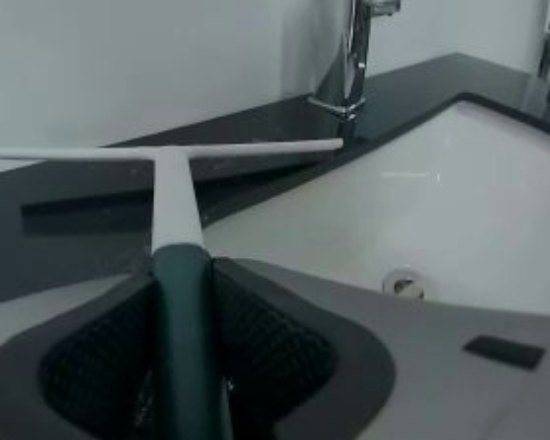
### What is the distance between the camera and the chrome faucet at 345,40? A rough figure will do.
That's 10 in.

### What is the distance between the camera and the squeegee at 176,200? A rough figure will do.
That's 5 in.

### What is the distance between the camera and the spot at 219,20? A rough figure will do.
That's 9 in.

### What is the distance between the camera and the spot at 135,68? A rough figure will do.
That's 8 in.

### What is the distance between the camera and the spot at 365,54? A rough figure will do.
That's 11 in.

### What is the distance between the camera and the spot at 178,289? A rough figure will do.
That's 4 in.

